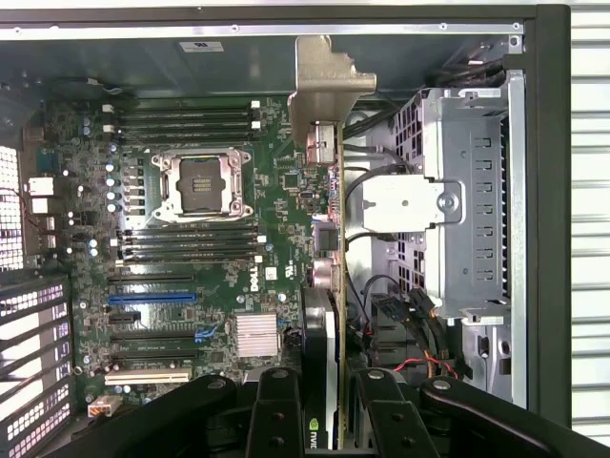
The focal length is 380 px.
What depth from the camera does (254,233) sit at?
0.392 meters

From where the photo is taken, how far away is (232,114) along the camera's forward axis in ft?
1.267

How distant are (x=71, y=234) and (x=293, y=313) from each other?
24.4 cm

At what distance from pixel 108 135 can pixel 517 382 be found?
42.3 cm

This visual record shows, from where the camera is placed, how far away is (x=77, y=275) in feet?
1.279

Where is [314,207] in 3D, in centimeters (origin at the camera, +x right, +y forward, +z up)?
(1.0, 39.3, 2.7)

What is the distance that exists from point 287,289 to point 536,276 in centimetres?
22.9

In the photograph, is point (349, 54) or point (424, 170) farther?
point (424, 170)

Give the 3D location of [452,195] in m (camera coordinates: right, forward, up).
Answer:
(0.126, 0.319, 0.033)

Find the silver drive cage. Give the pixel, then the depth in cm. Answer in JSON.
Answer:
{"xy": [466, 190], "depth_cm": 31.9}

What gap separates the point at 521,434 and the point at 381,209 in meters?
0.247

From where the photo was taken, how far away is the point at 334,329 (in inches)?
5.06

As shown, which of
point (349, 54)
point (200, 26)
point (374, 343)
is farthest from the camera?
point (374, 343)

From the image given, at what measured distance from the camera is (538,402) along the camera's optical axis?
10.08 inches

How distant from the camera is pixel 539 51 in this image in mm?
250

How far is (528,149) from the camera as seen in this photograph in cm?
25.1

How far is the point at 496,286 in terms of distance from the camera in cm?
32.1

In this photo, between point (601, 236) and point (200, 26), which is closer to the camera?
point (200, 26)
